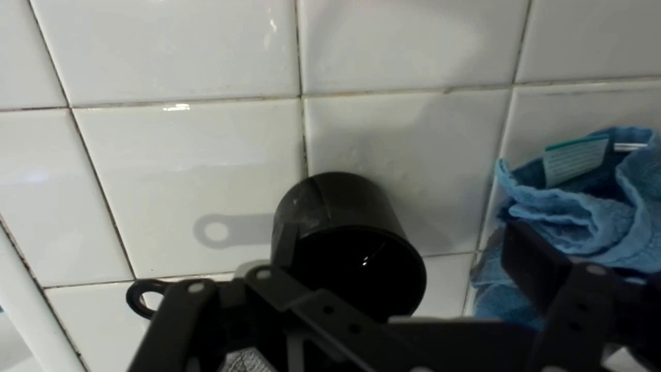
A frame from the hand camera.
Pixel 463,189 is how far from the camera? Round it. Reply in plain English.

Close to 23 cm.

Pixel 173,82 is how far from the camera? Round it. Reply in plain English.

Close to 18 cm.

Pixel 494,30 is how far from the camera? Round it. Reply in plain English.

Close to 18 cm.

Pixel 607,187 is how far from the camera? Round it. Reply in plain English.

Close to 22 cm.

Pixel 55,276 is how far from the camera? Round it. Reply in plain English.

Close to 23 cm.

